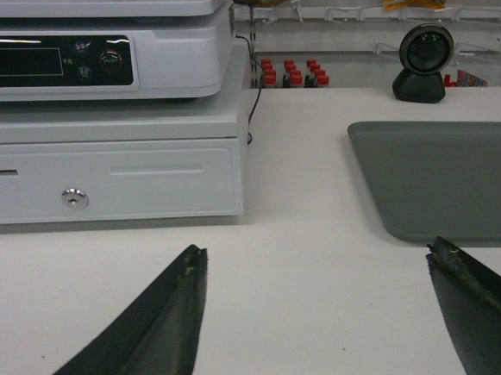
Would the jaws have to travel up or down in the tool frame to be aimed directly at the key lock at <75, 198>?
Shift down.
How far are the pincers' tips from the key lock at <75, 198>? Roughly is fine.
Around 0.29m, I'd say.
